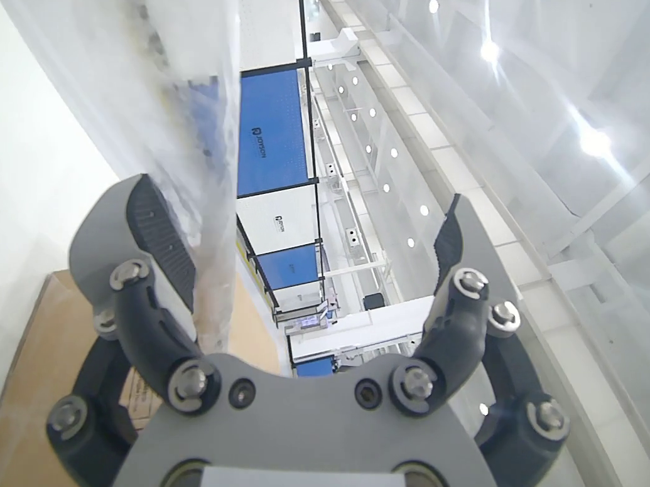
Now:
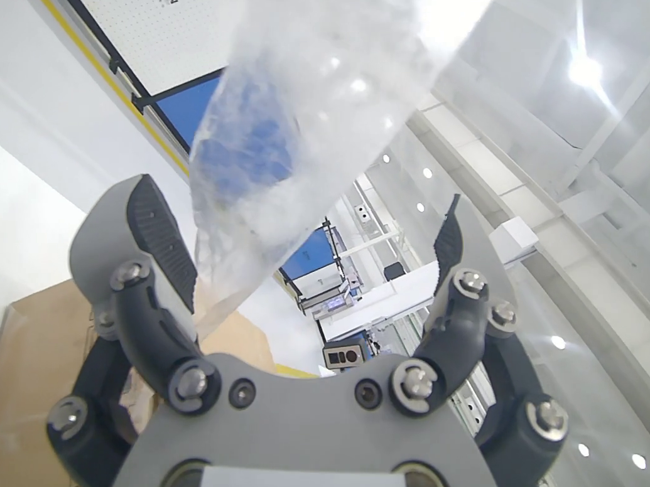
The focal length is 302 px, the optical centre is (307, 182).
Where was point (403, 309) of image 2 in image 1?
[375, 342]
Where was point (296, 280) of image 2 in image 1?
[276, 291]
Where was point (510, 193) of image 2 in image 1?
[503, 246]
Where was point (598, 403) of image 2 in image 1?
[552, 475]
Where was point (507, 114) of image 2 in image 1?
[512, 169]
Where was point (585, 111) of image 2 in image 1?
[590, 181]
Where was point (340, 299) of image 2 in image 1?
[315, 318]
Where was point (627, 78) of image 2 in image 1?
[636, 157]
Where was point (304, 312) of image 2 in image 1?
[277, 324]
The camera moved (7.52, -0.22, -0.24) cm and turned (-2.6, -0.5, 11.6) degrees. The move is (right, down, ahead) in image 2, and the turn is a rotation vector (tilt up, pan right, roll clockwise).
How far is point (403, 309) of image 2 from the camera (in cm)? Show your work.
In image 1: (375, 342)
Lens distortion: small
With the camera's turn undone = (375, 342) rotated by (2.6, 0.5, -11.6) degrees = (405, 309)
Disparity in x = 405 − 403 = 2 px, too small to triangulate
Depth by eye ≈ 711.9 cm
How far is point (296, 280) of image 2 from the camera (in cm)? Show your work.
In image 1: (276, 291)
Lens distortion: small
With the camera's turn undone = (276, 291) rotated by (2.6, 0.5, -11.6) degrees = (300, 279)
Disparity in x = 300 − 296 = 4 px, too small to triangulate
Depth by eye ≈ 552.5 cm
